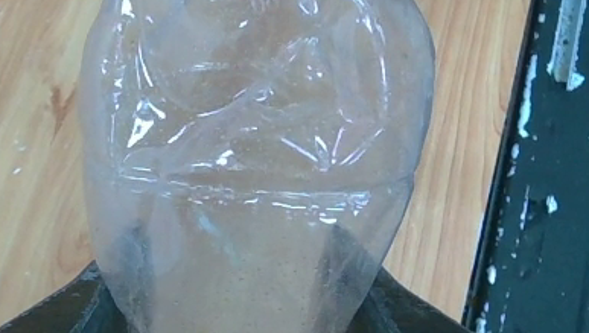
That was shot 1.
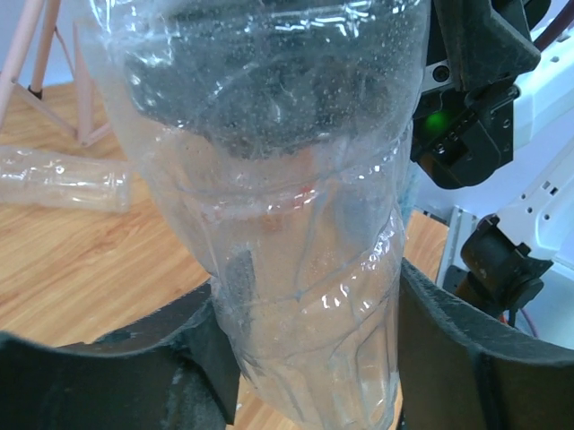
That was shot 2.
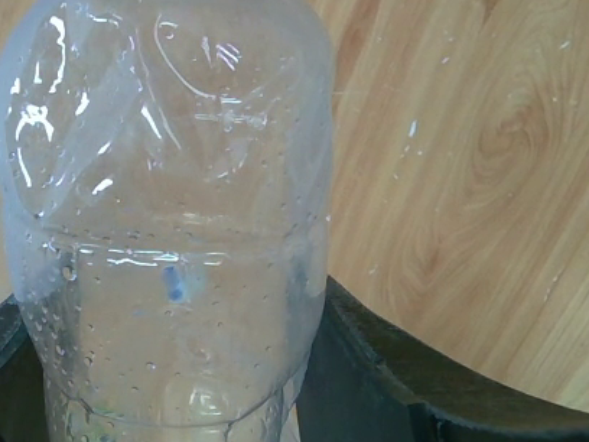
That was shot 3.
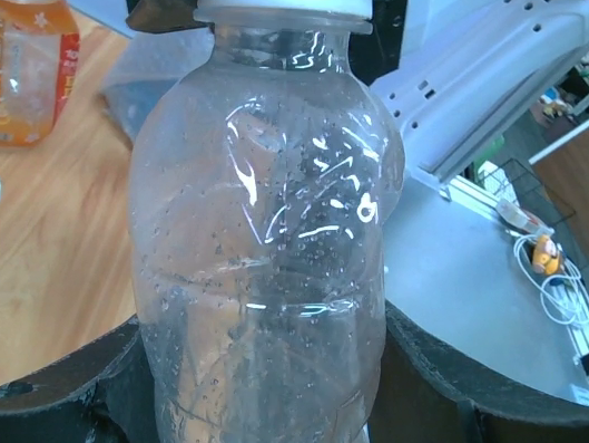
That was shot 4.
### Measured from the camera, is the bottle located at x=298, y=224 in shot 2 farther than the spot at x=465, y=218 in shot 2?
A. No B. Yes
A

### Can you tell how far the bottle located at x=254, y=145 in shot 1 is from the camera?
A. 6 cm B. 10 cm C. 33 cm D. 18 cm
B

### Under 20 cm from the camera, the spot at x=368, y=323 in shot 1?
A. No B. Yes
B

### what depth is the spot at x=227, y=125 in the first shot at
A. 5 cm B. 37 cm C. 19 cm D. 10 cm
D

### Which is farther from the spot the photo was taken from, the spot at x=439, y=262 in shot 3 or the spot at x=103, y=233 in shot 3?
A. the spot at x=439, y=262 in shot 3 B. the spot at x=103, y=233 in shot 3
A

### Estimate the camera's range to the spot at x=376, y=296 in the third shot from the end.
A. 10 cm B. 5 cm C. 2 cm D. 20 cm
A

